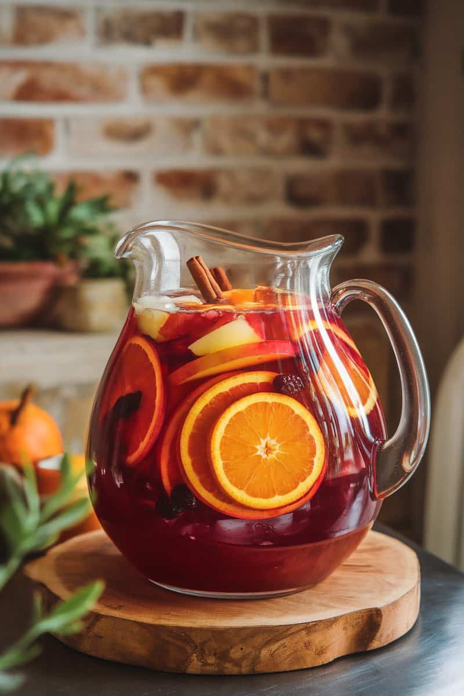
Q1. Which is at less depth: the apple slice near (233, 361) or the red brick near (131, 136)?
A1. The apple slice

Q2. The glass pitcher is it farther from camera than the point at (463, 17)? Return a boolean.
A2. False

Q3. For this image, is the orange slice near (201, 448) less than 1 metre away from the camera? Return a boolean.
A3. True

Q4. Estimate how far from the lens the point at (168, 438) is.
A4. 0.774 metres

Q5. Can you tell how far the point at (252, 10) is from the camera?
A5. 1.795 metres

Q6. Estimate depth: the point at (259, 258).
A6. 0.819 metres

